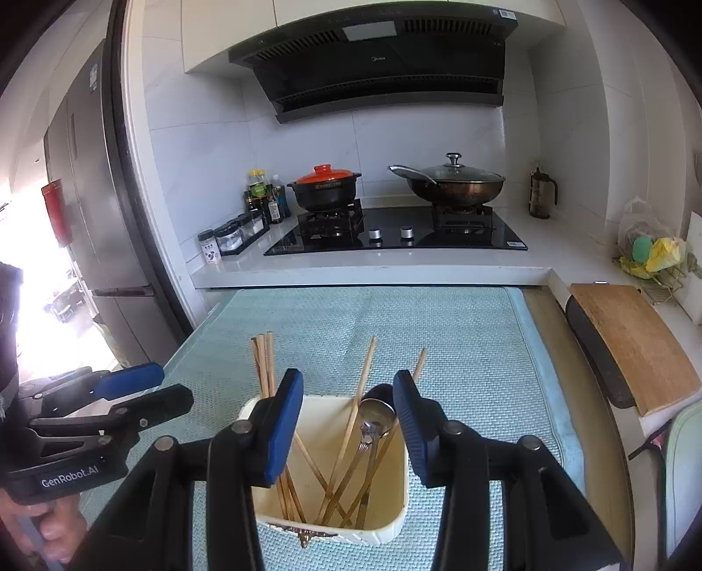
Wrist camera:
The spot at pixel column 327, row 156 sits 101.8 cm from the camera.
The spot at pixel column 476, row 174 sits 64.8 cm from the camera.
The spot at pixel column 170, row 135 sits 59.5 cm from the camera.
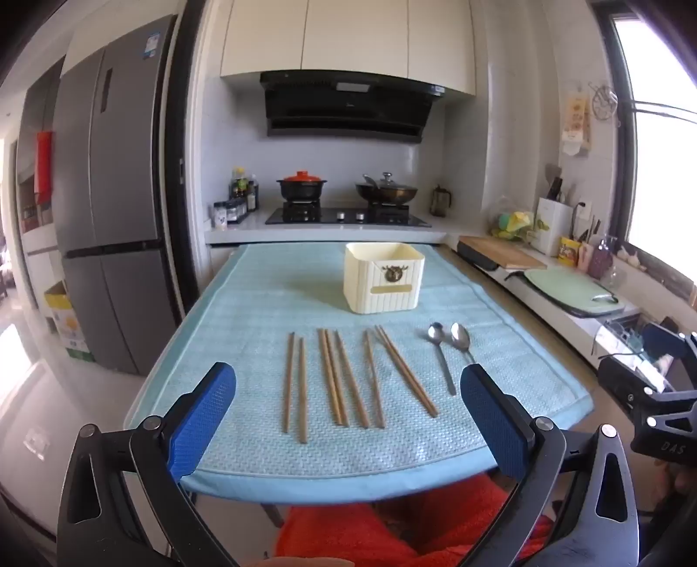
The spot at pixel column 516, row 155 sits 102.9 cm from the camera.
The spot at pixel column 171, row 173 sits 79.2 cm from the camera.
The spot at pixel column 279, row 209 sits 142.2 cm from the camera.
